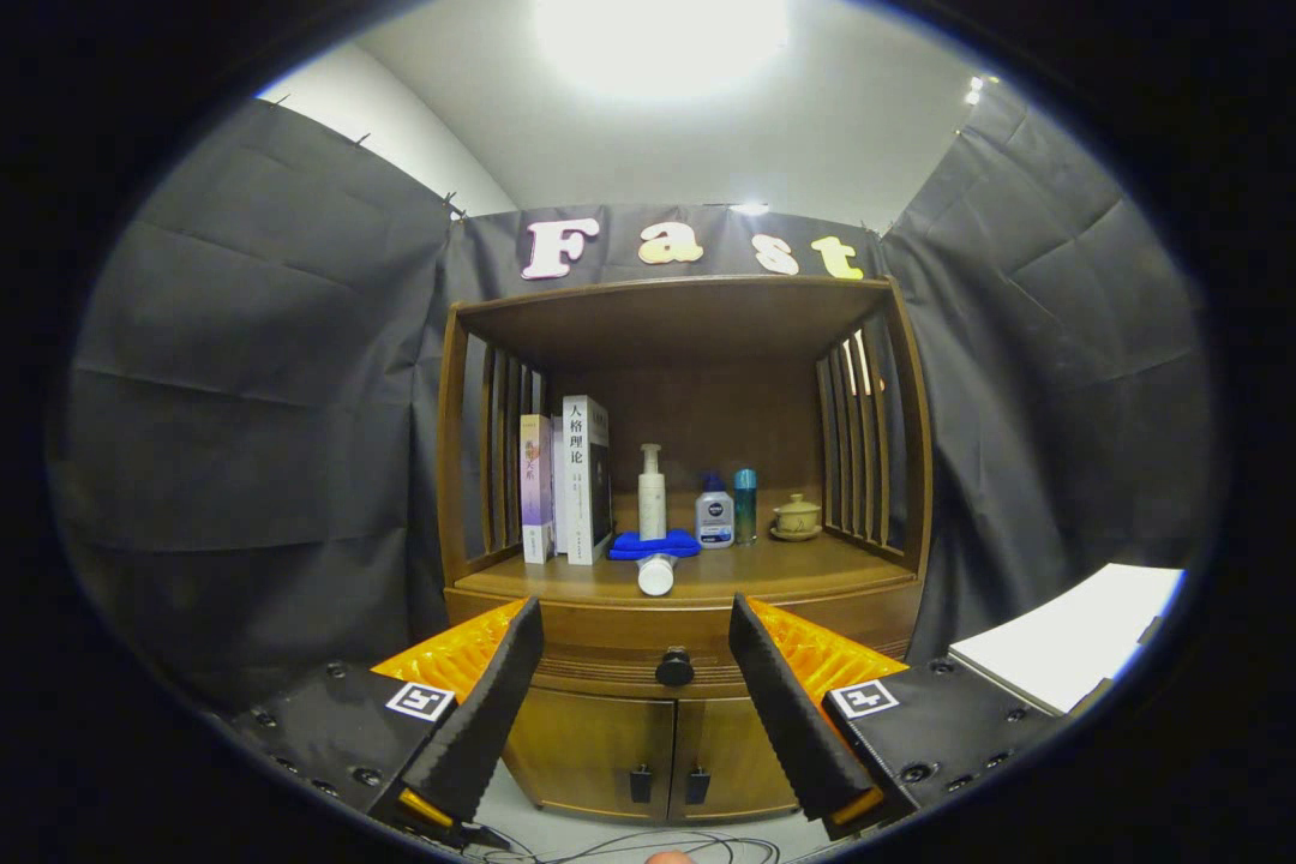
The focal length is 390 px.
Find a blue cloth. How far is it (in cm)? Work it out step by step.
Pixel: (678, 544)
Opposite edges: (610, 547), (698, 542)
Size in the image = sqrt((698 - 610)^2 + (547 - 542)^2) = 88 px
Real size ≈ 12.5 cm
Distance from the camera = focal length * real size / size in the image = 390 * 12.5 / 88 = 55.4 cm
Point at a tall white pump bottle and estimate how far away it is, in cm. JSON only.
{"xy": [652, 481], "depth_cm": 60.7}
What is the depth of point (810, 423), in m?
0.689
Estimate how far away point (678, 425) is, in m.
0.719
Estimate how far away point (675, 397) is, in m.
0.725
